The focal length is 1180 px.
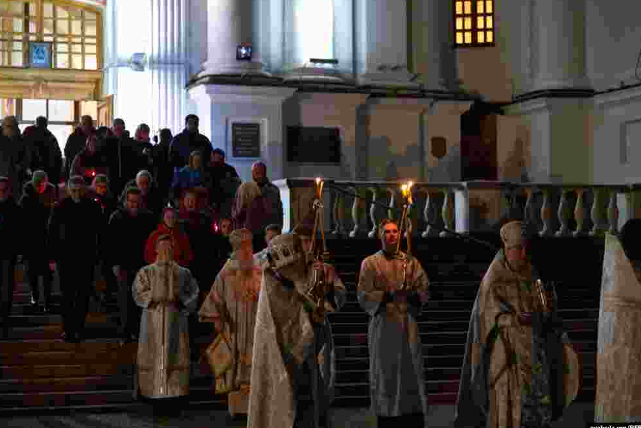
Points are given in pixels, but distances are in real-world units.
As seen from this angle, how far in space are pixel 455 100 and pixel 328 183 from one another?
6.43 meters

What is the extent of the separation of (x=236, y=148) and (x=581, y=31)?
828cm

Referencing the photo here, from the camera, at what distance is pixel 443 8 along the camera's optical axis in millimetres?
26623

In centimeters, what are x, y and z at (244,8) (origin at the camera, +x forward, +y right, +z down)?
(2320, -149, -405)

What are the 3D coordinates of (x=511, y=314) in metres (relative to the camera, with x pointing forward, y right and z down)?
(9.62, 1.56, 0.82)

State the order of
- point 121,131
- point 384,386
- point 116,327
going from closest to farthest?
point 384,386 → point 116,327 → point 121,131

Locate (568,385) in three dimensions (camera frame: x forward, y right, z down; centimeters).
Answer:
(980, 206, 143)

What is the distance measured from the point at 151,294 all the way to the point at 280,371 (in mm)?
4703

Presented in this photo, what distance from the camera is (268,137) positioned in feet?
74.9

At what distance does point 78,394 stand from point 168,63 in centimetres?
1178

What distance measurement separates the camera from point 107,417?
12.4 m

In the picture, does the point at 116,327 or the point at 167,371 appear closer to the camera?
the point at 167,371

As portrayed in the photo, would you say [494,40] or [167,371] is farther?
[494,40]

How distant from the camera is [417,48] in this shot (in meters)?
25.7

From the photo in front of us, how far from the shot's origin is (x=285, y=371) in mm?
8144

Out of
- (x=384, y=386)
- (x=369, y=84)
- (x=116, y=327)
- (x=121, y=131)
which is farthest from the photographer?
(x=369, y=84)

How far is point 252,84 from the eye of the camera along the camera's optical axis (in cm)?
2275

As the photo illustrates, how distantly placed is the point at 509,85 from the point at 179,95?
297 inches

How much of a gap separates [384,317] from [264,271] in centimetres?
323

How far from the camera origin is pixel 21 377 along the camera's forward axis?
13381mm

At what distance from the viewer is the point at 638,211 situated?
20.2 meters

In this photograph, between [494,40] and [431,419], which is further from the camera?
[494,40]

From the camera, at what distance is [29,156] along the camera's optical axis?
58.4ft
